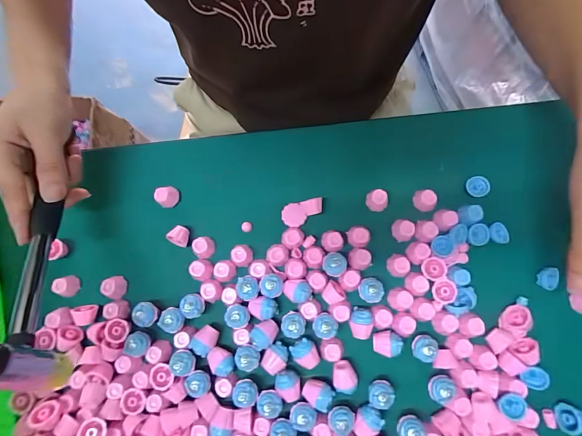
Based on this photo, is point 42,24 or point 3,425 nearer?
point 3,425

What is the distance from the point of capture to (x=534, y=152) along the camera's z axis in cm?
30.1

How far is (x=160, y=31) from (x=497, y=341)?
1.33m

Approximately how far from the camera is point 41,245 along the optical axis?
237 millimetres

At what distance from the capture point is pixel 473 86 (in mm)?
774

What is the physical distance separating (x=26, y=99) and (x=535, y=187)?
17.69 inches

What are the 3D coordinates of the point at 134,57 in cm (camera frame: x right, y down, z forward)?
(-54.2, -55.9, 110.7)

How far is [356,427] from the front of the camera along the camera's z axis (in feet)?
0.83

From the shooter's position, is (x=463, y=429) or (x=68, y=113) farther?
(x=68, y=113)

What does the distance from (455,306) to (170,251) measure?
0.28 metres

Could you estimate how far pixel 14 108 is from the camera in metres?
0.25

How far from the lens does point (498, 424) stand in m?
0.24

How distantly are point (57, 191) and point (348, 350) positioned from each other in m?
0.28

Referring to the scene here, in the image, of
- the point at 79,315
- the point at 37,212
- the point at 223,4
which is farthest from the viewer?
the point at 79,315

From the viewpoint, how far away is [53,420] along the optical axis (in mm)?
255

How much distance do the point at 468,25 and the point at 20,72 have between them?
37.91 inches

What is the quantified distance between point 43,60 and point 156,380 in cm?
29.4

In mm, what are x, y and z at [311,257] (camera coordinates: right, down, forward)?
(18, 34, 281)

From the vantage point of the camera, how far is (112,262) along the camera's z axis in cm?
31.0

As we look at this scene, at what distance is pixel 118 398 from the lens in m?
0.27

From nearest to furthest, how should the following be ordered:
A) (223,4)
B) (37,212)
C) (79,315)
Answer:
1. (223,4)
2. (37,212)
3. (79,315)

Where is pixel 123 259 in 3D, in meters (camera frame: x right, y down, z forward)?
(-0.167, 0.042, 0.317)
